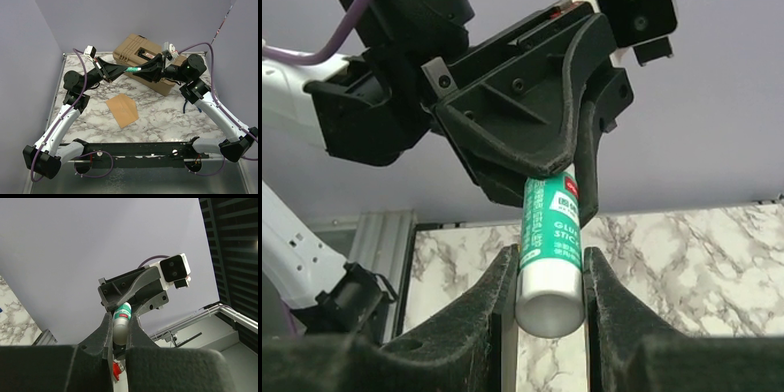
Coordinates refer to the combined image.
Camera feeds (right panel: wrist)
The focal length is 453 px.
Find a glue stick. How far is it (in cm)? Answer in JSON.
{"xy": [552, 252], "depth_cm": 12.7}
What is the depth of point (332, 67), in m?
0.335
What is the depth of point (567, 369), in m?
0.608
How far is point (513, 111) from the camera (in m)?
0.199
